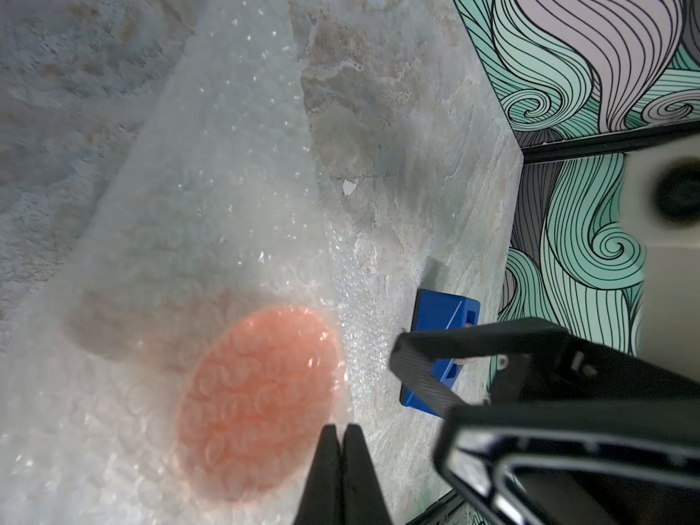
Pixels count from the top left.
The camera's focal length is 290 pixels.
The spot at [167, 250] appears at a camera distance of 18.3 cm.
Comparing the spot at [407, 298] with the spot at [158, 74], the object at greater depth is the spot at [407, 298].
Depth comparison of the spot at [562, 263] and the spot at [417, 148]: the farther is the spot at [562, 263].
